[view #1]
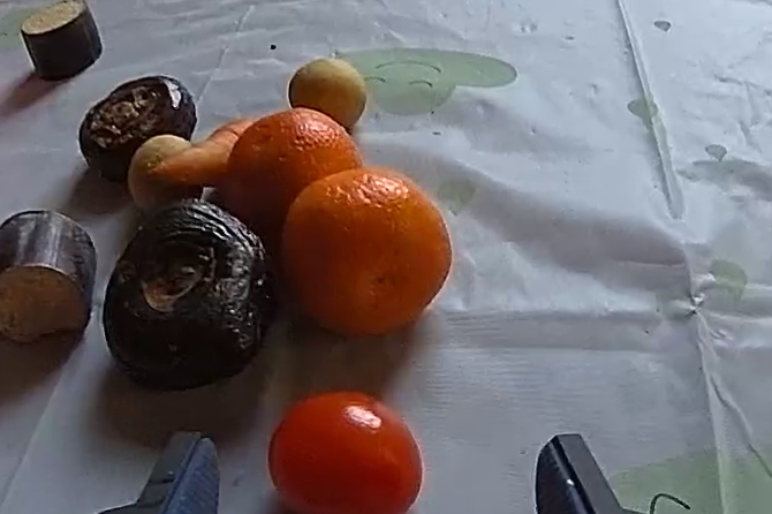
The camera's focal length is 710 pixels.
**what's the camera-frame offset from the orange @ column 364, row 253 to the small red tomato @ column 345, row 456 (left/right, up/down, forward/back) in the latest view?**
Left by 0.1 inches, down by 1.6 inches, back by 1.1 inches

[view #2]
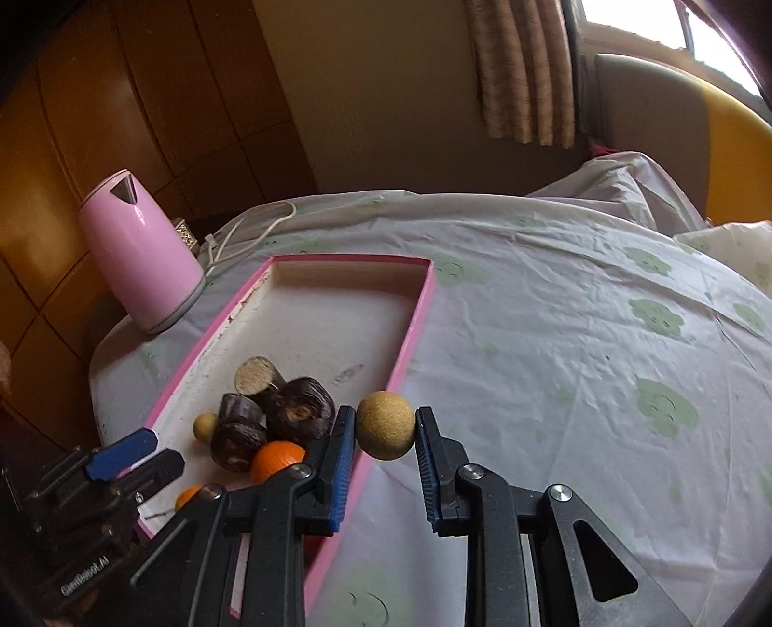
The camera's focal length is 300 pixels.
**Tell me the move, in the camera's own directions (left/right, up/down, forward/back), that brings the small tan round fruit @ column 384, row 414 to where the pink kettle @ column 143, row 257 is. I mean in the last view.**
Left by 12.8 inches, up by 5.3 inches, forward by 7.3 inches

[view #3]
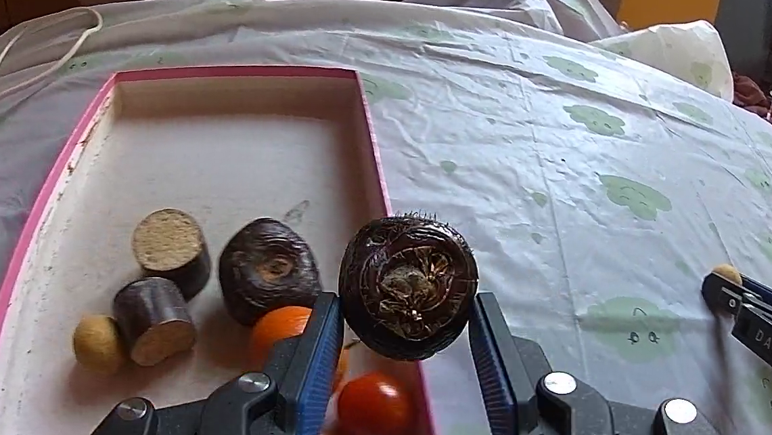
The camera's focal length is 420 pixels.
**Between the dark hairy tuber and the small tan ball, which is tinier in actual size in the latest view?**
The small tan ball

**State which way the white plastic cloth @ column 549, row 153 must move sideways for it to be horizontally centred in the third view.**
Left

